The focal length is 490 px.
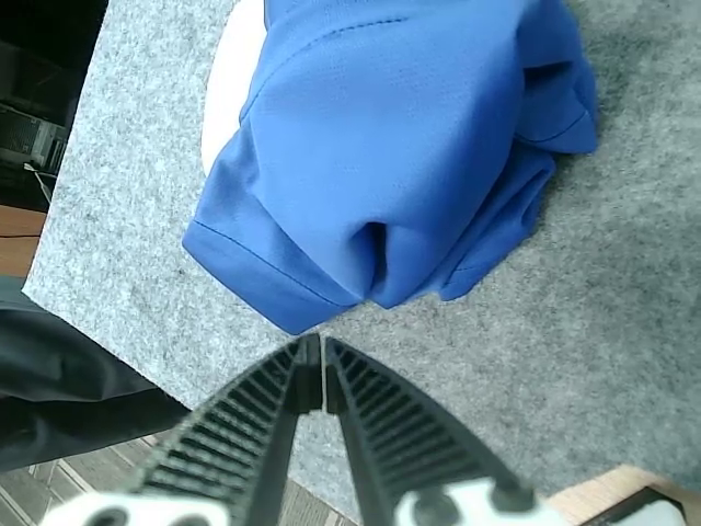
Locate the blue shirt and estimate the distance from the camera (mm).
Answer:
[405, 144], 147 mm

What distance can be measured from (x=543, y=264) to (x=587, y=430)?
0.238ft

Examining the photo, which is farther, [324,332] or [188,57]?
[188,57]

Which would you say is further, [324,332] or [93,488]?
[93,488]

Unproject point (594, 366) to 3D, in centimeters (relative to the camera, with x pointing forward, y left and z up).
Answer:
(21.2, -10.5, -4.4)

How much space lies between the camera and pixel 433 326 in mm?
246

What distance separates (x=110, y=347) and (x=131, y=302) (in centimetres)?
3.8

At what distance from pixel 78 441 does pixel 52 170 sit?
0.840m

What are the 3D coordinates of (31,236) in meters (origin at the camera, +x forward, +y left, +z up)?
(1.198, 0.766, 0.067)

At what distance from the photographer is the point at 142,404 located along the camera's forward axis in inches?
30.38

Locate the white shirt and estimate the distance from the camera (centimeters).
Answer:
(231,77), 22.0 centimeters

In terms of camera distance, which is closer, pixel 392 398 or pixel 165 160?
pixel 392 398

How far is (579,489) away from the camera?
0.684ft

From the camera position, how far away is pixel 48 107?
1.406 m

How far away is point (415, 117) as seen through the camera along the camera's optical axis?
144mm

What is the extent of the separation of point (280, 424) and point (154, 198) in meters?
0.282

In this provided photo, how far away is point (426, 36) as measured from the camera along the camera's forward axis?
0.454 ft

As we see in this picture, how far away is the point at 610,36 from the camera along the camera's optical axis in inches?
8.65

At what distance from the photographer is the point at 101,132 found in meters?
0.377
